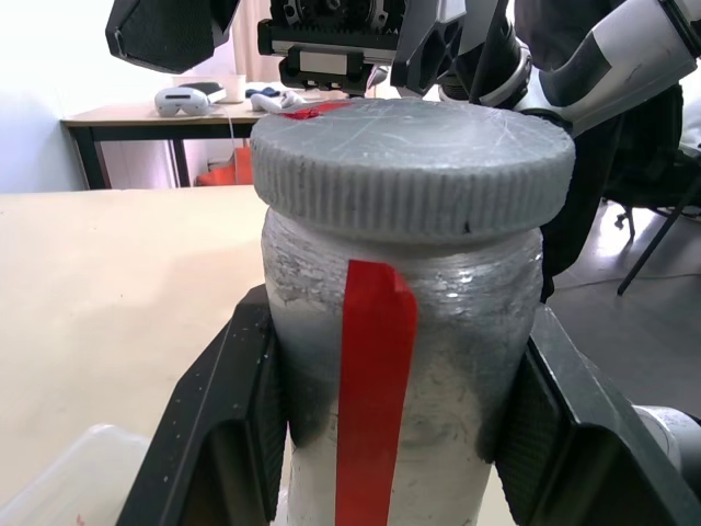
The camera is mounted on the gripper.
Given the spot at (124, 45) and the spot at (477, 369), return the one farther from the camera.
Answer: The spot at (124, 45)
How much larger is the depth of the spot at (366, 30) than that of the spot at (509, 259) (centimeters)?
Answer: 10.2cm
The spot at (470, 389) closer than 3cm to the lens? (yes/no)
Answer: No
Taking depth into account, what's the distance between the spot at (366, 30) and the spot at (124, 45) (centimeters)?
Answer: 9.3cm
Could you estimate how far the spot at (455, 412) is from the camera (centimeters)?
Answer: 6.6cm
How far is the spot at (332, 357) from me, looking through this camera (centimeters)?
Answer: 6.3cm
